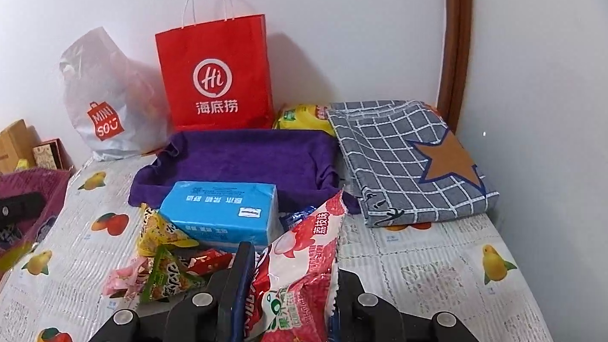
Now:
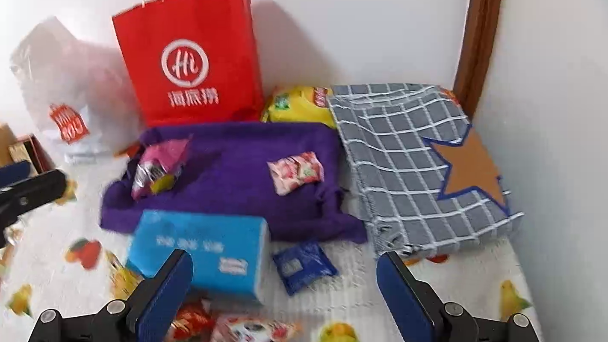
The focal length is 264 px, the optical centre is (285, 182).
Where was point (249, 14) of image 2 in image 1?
[265, 42]
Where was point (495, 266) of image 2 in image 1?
[475, 235]
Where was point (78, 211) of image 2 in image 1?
[106, 193]
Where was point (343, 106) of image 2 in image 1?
[339, 116]
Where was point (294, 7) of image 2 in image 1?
[300, 38]
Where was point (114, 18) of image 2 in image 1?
[156, 35]
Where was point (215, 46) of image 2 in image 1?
[238, 65]
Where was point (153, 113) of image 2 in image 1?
[181, 119]
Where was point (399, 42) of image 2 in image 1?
[387, 67]
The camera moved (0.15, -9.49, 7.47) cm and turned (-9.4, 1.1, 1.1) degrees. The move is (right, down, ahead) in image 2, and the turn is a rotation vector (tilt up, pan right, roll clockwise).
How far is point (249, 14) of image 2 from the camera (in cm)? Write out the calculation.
Match in image 1: (265, 42)
Lens distortion: too large to triangulate
Estimated depth ~ 33.9 cm
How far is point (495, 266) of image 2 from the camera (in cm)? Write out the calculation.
Match in image 1: (475, 235)
Lens distortion: too large to triangulate
Estimated depth ~ 26.6 cm
